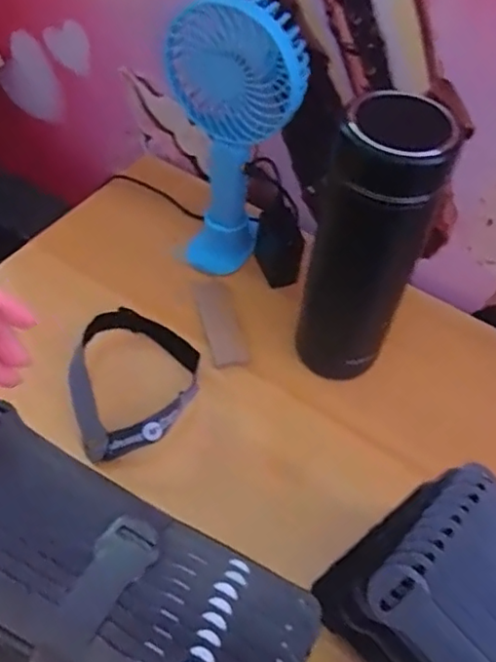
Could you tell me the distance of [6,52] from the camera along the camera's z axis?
678mm

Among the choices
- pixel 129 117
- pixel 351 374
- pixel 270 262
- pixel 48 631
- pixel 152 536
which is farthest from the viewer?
pixel 129 117

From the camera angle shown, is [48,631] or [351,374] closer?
[48,631]

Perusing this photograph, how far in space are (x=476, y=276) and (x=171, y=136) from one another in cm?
33.4

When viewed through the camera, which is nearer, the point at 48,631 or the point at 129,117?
the point at 48,631

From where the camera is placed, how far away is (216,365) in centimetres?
46.8

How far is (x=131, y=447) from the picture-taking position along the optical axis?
41.2 centimetres

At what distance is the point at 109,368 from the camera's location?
479mm

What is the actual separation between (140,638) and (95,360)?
0.250 m

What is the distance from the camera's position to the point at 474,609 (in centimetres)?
27.6

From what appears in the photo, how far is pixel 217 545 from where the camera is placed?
0.298 meters

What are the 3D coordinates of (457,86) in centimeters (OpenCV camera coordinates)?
(15.3, -17.8, 44.1)

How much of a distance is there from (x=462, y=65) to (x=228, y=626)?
39.7cm

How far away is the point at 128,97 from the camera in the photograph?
61.9 cm

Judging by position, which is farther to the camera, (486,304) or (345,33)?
(486,304)

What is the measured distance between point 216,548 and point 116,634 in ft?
0.195

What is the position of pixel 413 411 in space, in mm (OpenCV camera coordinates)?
(129, 63, 472)

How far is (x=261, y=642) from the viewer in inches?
10.55

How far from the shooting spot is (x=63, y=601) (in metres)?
0.268

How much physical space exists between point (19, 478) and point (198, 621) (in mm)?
111

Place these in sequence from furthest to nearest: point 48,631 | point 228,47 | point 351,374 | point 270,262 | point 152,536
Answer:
point 270,262
point 351,374
point 228,47
point 152,536
point 48,631

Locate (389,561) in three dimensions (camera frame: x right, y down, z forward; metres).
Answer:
(0.065, 0.106, 0.280)

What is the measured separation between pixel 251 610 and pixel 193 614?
0.027 m
